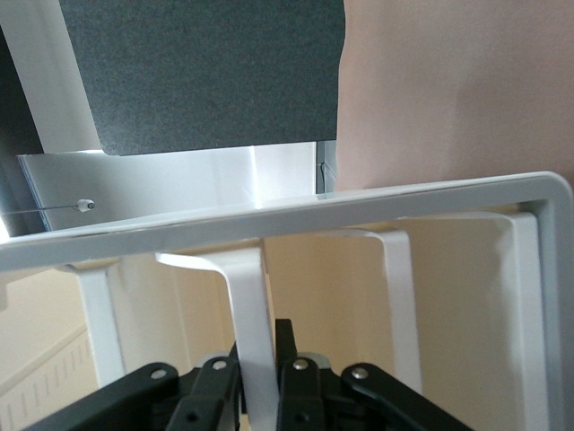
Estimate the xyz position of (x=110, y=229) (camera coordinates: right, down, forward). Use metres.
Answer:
(-0.075, 0.004, 0.144)

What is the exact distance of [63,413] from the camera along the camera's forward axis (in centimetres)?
9.4

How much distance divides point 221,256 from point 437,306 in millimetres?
167

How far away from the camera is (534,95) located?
18.8 cm

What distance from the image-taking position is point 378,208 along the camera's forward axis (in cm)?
15.1

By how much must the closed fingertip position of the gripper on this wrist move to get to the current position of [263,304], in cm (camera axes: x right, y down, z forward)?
(0.0, -3.0, -3.2)

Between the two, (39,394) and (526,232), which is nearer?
(526,232)

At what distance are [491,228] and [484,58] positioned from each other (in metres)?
0.119

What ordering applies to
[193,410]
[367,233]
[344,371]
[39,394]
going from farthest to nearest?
[39,394] > [367,233] > [344,371] > [193,410]

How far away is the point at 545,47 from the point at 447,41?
97mm

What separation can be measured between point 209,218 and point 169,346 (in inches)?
4.29

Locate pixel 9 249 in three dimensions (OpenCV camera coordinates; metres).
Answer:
(-0.114, 0.012, 0.140)

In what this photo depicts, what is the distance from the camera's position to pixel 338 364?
33.4 cm

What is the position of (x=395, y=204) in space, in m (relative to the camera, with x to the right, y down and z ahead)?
(0.046, -0.007, 0.151)

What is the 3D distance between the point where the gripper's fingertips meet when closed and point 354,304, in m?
0.069

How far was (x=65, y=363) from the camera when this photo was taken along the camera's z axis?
0.226 metres

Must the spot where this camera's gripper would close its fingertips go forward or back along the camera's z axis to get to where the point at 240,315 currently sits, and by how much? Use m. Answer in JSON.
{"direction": "back", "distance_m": 0.034}

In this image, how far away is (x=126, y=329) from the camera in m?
0.158

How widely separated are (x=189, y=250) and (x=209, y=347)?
14.9 centimetres

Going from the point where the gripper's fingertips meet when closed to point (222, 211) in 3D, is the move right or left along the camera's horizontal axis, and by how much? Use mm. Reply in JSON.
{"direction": "left", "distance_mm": 22}

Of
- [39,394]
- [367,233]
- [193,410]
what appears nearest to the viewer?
[193,410]

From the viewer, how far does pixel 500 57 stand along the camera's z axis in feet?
0.690

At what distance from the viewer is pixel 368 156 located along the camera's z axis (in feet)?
1.505

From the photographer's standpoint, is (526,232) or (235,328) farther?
(526,232)

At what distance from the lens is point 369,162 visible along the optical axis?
46.1 centimetres

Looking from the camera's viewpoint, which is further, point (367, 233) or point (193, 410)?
point (367, 233)

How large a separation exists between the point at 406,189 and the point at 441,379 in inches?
6.55
